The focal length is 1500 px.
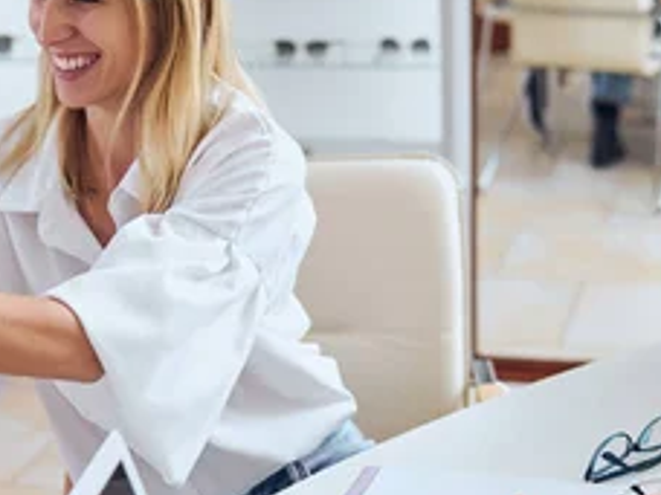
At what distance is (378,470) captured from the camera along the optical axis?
158 cm

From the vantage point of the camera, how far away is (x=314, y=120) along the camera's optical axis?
13.0ft

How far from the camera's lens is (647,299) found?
4.12 meters

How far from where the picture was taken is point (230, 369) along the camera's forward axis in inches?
61.8

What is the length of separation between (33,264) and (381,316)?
51 cm

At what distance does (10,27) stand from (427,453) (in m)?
2.82

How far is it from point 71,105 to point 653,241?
318 cm

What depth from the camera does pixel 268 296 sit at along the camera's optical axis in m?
1.69

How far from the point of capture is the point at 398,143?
12.6 ft

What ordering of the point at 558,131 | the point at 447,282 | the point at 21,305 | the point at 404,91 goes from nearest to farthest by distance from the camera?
the point at 21,305 → the point at 447,282 → the point at 404,91 → the point at 558,131

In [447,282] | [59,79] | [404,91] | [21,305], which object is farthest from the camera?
[404,91]

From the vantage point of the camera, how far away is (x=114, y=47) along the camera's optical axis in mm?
1655

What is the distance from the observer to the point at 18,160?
5.82ft

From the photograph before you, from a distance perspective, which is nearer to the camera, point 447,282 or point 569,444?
point 569,444

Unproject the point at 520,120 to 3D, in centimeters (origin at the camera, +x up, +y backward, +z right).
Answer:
(52, -619, 78)

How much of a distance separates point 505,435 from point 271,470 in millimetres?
278

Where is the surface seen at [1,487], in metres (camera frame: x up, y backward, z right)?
(-0.53, -3.24, -0.72)

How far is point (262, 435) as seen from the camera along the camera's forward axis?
172 cm

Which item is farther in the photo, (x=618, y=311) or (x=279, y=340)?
(x=618, y=311)

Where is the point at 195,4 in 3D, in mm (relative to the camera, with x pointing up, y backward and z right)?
(267, -1676, -149)

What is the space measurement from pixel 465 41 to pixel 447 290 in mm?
1517

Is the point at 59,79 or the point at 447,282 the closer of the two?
the point at 59,79

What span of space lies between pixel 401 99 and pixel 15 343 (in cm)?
257
